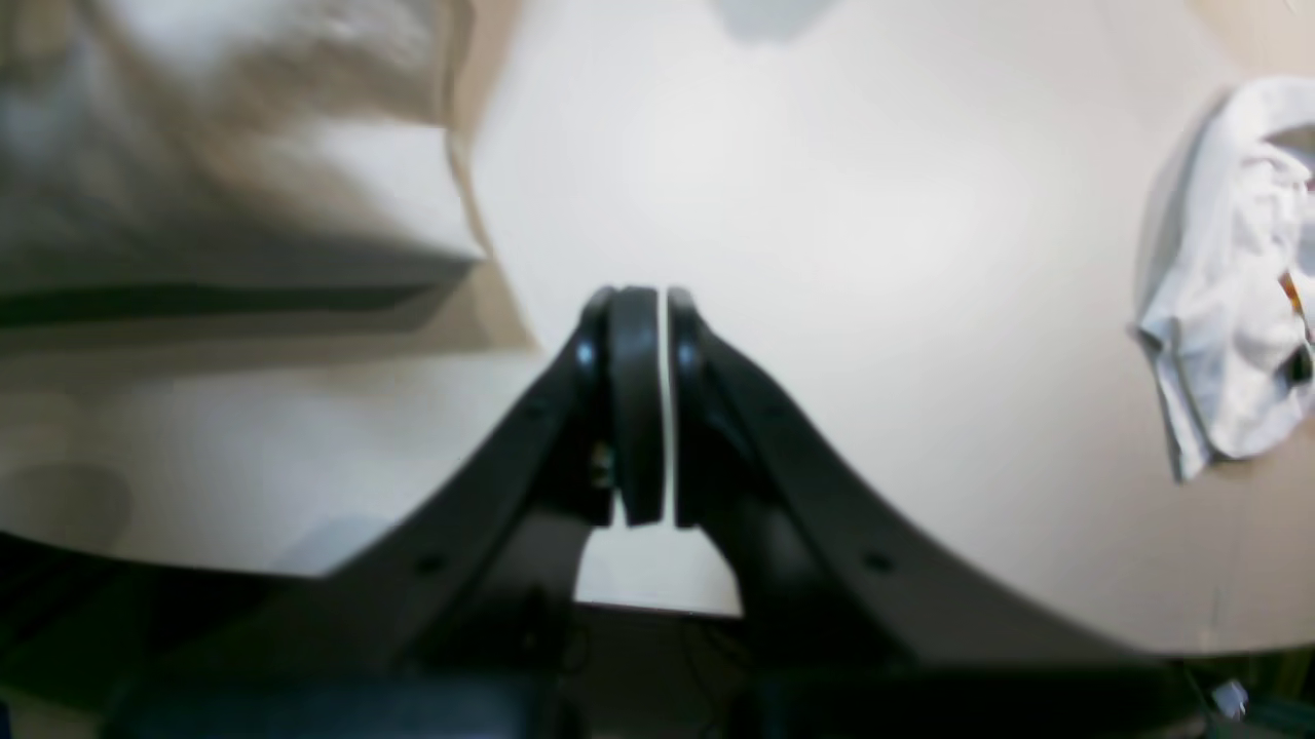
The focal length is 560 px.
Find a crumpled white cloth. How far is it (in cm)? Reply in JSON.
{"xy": [1228, 288], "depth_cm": 36.2}
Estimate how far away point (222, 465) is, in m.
0.178
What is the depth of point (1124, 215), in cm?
36.5
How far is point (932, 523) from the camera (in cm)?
29.6
